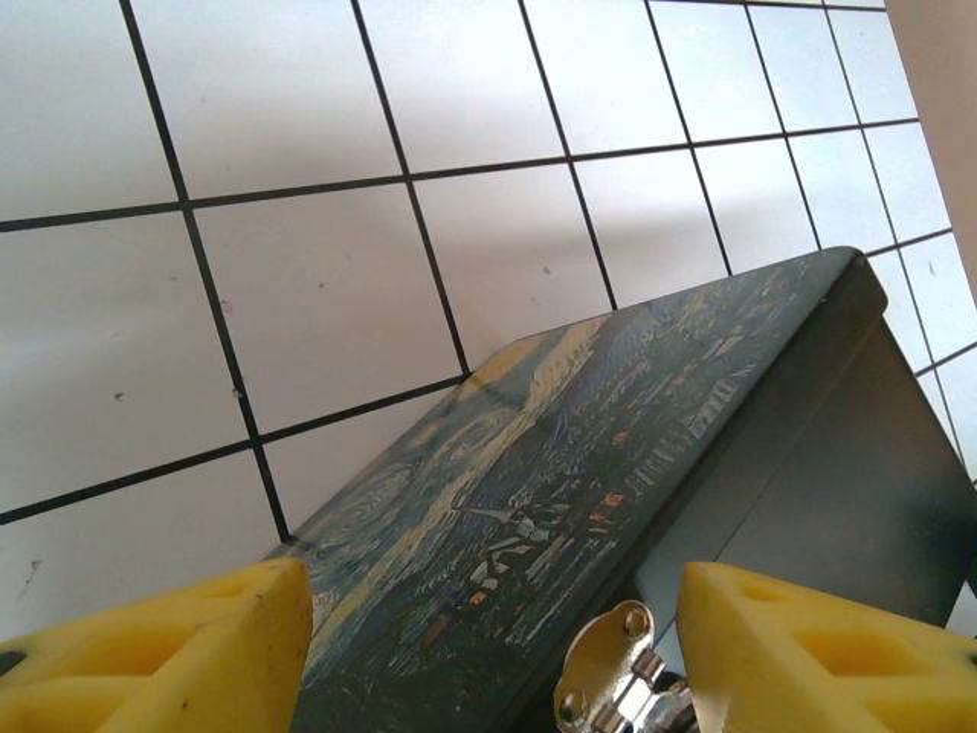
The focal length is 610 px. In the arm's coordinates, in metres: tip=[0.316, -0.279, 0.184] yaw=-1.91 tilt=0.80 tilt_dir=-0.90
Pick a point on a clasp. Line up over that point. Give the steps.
Clasp: pixel (611, 691)
Going straight down, the gripper lands at: (290, 527)
Gap right in the picture ≈ 0.017 m
Gap up in the picture ≈ -0.016 m
Picture right, in the arm's axes = (cos(yaw), sin(yaw)) = (cos(-1.91), sin(-1.91)) = (-0.333, -0.943)
Picture up, in the arm's axes = (-sin(yaw), cos(yaw)) = (0.943, -0.333)
Move = gap right × picture right + gap up × picture up = 0.017 × (-0.333, -0.943) + (-0.016) × (0.943, -0.333) = (-0.021, -0.011) m
New position = tip + move = (0.316, -0.279) + (-0.021, -0.011) = (0.295, -0.290) m
Length of the move = √((-0.021)² + (-0.011)²) = 0.024 m
Lined up before moving (within 0.02 m)? 0.024 ≥ 0.02, so no
